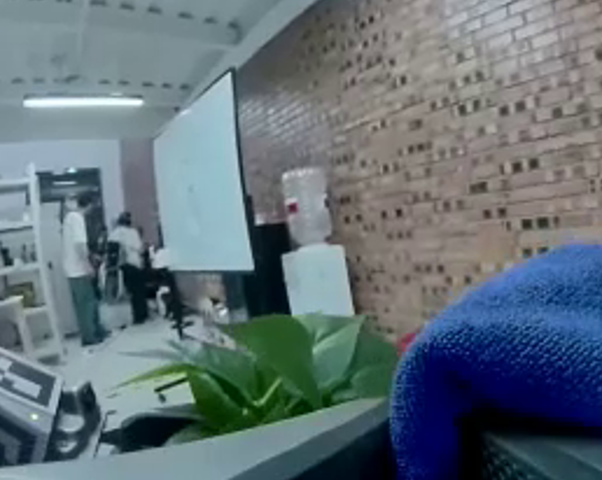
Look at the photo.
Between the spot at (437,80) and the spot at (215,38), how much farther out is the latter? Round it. Around 6 ft deeper.
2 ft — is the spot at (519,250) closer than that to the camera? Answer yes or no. no
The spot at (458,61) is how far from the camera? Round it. It's roughly 5 ft from the lens.
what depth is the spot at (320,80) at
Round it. Roughly 8 ft.
